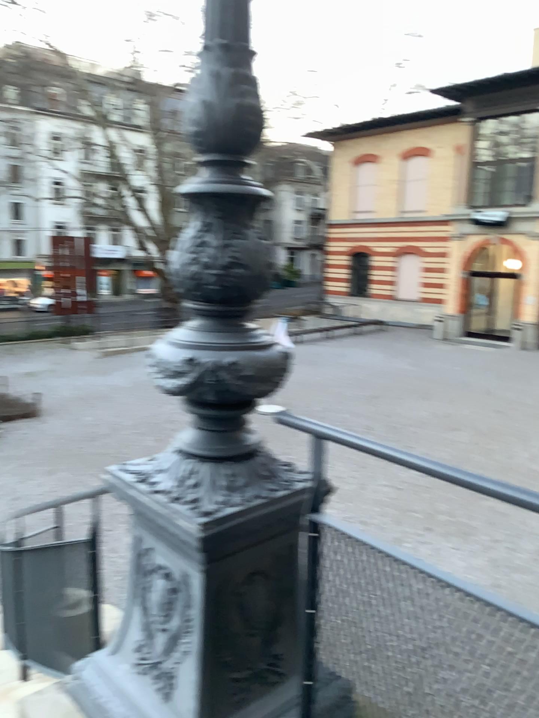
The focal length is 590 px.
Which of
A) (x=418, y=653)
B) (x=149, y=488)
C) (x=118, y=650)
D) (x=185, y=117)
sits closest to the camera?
(x=418, y=653)

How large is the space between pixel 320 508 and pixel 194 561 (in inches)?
13.3

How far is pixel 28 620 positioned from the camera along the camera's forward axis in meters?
2.80

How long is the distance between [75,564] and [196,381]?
1.62 m

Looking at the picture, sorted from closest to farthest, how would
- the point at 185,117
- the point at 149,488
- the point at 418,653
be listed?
the point at 418,653, the point at 185,117, the point at 149,488

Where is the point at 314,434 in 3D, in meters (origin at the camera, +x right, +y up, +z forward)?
(0.11, -0.20, 1.41)

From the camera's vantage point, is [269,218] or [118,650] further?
[118,650]

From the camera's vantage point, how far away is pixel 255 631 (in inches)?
63.7

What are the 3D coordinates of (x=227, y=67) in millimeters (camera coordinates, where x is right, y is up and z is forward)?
(-101, 700, 1460)

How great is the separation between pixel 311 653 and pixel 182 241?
1074mm

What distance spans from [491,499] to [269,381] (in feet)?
2.01

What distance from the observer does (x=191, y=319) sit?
1.54m

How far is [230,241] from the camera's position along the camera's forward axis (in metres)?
1.49

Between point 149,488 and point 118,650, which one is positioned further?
point 118,650

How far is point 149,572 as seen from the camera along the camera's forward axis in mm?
1645

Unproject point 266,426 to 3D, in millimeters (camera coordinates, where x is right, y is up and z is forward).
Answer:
(-4, -204, 1609)

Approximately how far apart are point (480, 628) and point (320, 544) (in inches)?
16.8

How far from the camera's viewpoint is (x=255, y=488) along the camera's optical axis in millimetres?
1534

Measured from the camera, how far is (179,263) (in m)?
1.46

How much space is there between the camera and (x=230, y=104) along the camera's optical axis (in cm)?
146

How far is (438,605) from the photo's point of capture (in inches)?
45.6

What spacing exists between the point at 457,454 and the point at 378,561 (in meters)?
0.30

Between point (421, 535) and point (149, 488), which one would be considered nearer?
point (421, 535)
